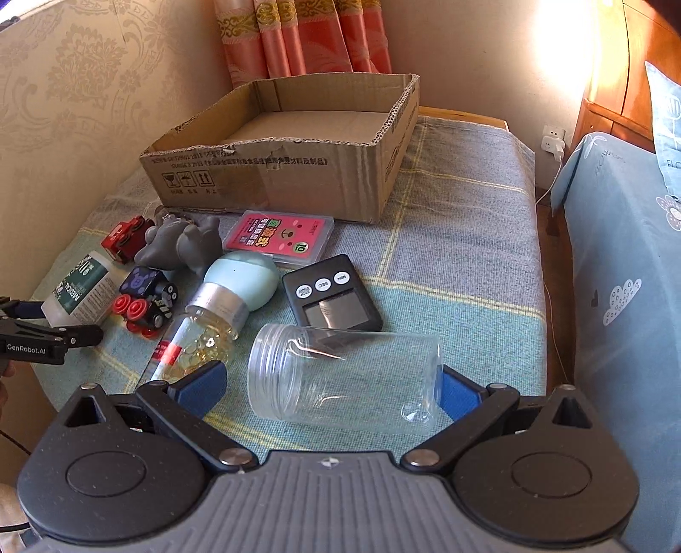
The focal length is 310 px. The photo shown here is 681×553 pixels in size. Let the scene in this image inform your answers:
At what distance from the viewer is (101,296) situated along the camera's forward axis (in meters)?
0.216

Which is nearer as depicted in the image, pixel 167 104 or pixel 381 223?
pixel 381 223

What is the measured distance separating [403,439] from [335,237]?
170 mm

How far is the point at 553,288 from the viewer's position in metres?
0.785

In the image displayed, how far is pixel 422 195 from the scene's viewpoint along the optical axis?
0.929ft

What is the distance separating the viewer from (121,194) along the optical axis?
37.0 cm

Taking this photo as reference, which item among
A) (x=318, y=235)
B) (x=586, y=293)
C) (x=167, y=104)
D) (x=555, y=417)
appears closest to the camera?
(x=555, y=417)

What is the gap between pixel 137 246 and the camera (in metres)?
0.282

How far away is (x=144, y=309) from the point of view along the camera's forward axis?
0.209m

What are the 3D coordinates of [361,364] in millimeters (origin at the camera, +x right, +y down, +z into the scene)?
(15, 33, 140)

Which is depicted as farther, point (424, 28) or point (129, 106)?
point (424, 28)

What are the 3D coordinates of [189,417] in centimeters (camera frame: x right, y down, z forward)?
(-3.5, 3.1, 6.9)

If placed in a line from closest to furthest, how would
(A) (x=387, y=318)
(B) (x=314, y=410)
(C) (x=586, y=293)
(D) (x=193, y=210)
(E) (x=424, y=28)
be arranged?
1. (B) (x=314, y=410)
2. (A) (x=387, y=318)
3. (D) (x=193, y=210)
4. (C) (x=586, y=293)
5. (E) (x=424, y=28)

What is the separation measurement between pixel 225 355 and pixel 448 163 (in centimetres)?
29.6

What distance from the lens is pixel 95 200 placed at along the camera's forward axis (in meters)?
0.392

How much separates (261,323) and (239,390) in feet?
0.170

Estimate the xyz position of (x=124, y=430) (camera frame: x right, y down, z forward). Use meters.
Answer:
(-0.048, 0.032, 0.057)

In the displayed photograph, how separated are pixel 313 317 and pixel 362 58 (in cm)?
77.8

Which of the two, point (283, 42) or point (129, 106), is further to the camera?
point (283, 42)

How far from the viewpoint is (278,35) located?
46.2 centimetres

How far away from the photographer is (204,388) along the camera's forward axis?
10.6 centimetres

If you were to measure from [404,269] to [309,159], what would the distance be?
109 mm

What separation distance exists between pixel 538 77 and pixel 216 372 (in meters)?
1.208
